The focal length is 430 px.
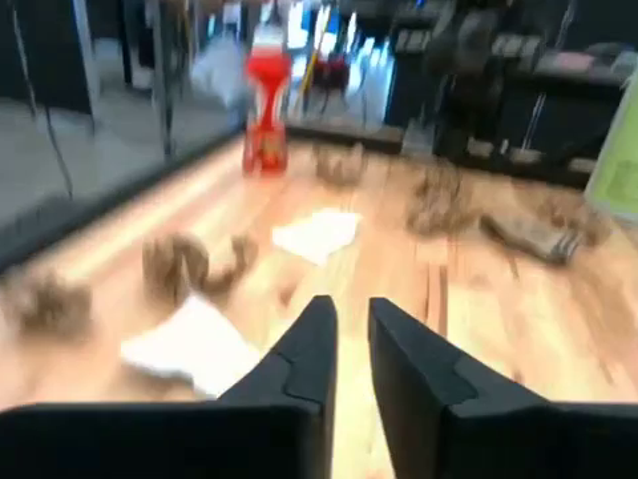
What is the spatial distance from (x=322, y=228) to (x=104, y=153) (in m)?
2.451

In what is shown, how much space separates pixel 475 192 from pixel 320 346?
59.2cm

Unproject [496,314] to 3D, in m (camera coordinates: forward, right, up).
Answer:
(0.360, 0.149, -0.063)

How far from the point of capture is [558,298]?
1.275 ft

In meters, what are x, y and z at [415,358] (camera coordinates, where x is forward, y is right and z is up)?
(0.072, 0.016, -0.020)

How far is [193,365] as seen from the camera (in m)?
0.276

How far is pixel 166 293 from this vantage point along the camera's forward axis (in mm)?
337

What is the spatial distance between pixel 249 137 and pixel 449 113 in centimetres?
32.1

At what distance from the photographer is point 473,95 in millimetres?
659

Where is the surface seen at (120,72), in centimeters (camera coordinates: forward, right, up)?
(371.6, -172.7, 145.0)

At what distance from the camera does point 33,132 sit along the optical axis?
106.63 inches

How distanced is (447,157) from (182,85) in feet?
8.990

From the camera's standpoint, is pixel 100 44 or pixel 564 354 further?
pixel 100 44

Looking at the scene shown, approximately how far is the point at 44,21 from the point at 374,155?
123.72 inches

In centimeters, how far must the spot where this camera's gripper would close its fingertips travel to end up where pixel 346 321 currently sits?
22.7

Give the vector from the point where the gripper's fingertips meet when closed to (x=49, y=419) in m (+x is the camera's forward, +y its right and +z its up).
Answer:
(-0.076, -0.031, 0.006)

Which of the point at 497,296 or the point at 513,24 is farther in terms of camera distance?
the point at 513,24

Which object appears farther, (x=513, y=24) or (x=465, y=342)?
(x=513, y=24)

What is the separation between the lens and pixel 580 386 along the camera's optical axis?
29.9 cm

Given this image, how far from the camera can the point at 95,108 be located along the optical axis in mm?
3219

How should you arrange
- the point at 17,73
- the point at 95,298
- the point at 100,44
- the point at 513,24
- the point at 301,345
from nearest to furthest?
the point at 301,345, the point at 95,298, the point at 513,24, the point at 17,73, the point at 100,44

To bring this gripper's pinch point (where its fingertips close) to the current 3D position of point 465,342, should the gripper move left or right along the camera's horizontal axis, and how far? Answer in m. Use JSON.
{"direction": "right", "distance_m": 0.102}

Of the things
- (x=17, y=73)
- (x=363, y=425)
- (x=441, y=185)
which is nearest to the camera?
(x=363, y=425)

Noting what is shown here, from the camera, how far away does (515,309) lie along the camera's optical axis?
0.368 meters

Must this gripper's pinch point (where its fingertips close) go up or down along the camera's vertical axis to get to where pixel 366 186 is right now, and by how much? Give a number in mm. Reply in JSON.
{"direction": "up", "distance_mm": 91}

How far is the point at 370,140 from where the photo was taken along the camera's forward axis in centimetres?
77.2

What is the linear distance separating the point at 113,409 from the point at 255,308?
0.999 feet
